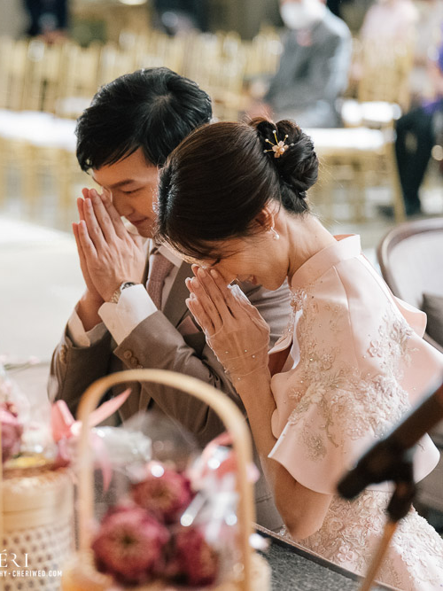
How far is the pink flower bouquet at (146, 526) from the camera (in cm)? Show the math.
Edge pixels: (92, 554), (218, 555)
Actual size ≈ 14.7 cm
Size in the image = √((218 - 92)² + (555 - 554)²) = 126 px
Focal length ≈ 2220 px
Depth = focal length · actual size / size in the image = 2220 · 14.7 / 126 = 259.0 cm
